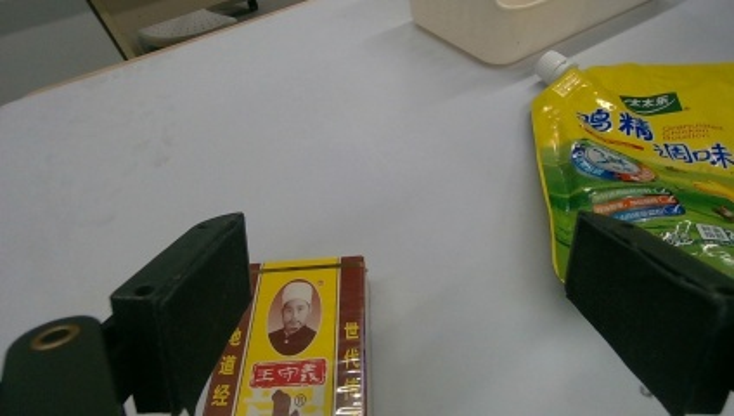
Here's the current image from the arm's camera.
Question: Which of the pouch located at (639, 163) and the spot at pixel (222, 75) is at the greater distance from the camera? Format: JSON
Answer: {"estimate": "spot at pixel (222, 75)"}

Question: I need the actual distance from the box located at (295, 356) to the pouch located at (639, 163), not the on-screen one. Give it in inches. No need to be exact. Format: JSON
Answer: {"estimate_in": 8}

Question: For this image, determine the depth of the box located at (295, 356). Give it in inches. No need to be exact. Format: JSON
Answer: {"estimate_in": 6}

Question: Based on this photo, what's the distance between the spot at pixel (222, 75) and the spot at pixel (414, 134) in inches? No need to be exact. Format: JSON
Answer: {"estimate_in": 8}

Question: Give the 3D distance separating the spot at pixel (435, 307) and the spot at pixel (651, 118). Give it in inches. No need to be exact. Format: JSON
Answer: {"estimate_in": 7}

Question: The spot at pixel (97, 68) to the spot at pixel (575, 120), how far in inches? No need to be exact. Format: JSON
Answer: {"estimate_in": 56}

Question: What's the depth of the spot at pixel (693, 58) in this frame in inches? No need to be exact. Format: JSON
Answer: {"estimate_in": 11}

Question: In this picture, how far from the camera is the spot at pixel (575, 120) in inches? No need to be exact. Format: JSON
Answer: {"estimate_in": 9}

